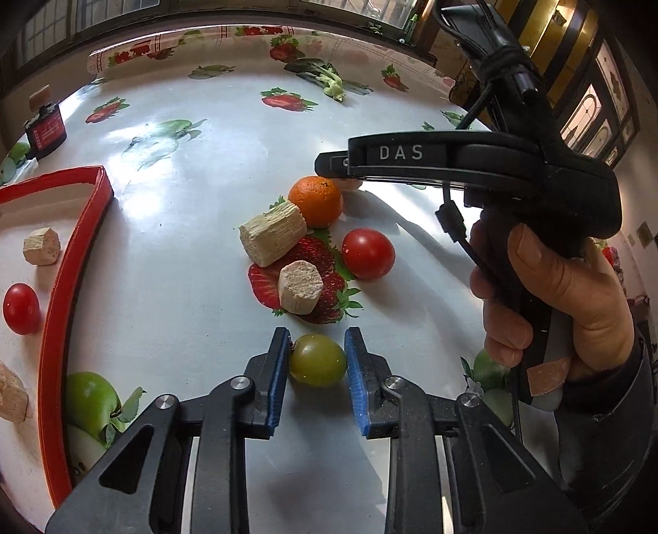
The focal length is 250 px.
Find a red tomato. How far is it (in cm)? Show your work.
Location: (367, 253)
Edges: (348, 232), (386, 274)
Apparent span = √((386 − 348)² + (274 − 232)²) = 57 px
True span ≈ 3.4 cm
Depth = focal length × true span / apparent span = 250 × 3.4 / 57 = 14.9 cm
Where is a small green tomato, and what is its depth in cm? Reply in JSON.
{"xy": [318, 362], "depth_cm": 10.8}
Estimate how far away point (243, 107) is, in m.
0.25
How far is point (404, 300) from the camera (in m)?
0.16
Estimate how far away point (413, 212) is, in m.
0.21
